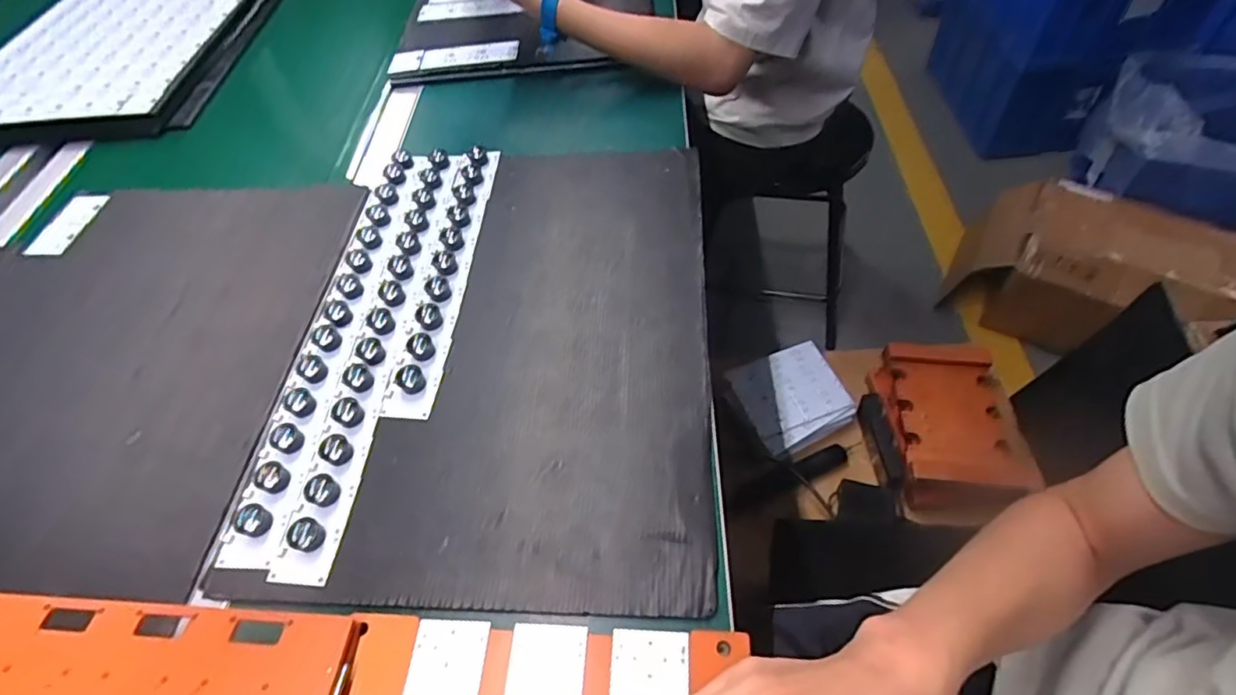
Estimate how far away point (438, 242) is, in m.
0.569
